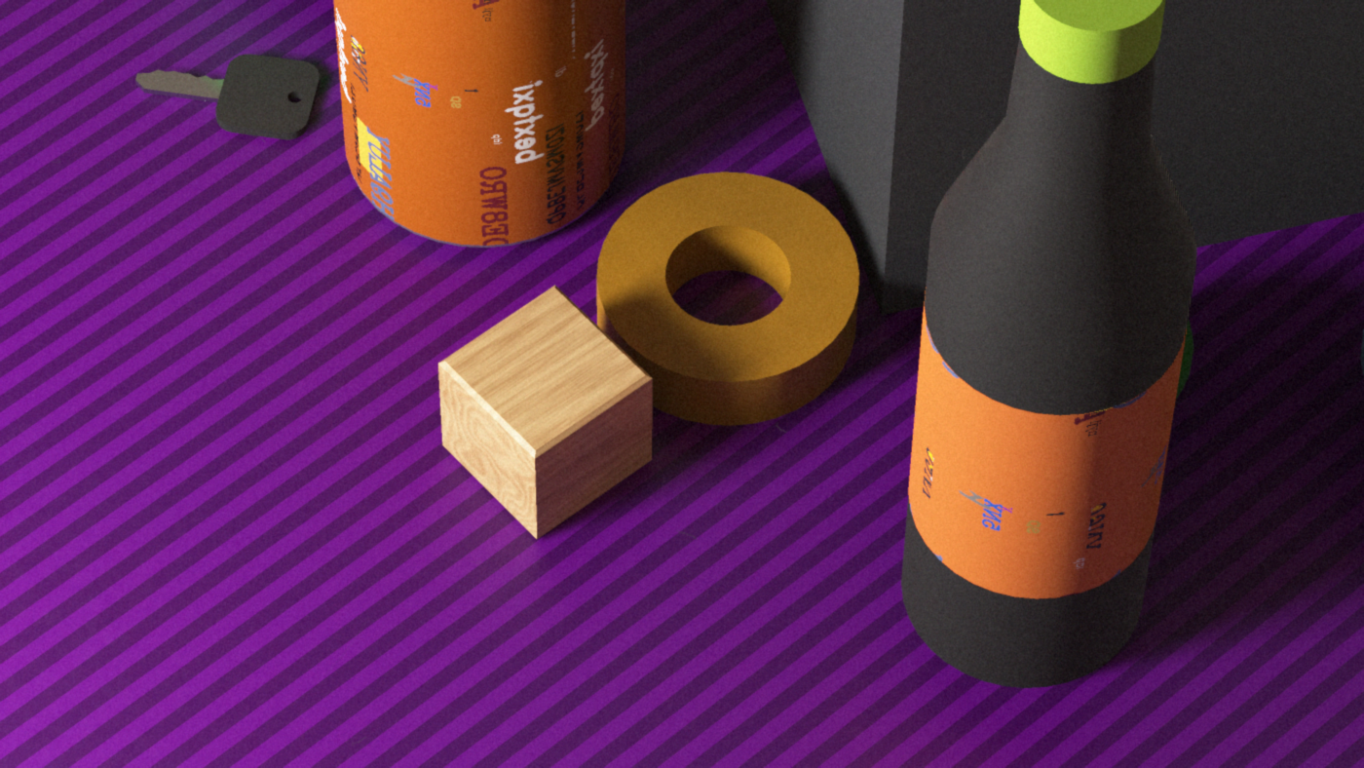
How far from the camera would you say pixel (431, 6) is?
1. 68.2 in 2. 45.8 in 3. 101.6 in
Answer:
2
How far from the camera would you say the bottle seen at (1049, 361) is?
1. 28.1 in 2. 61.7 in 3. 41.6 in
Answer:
3
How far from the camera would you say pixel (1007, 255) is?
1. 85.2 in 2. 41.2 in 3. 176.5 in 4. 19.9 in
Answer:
2
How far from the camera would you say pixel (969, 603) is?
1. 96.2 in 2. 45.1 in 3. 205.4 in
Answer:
2
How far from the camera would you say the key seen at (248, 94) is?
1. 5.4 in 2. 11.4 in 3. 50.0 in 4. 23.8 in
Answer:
3
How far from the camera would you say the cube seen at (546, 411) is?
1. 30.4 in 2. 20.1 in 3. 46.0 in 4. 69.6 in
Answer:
3
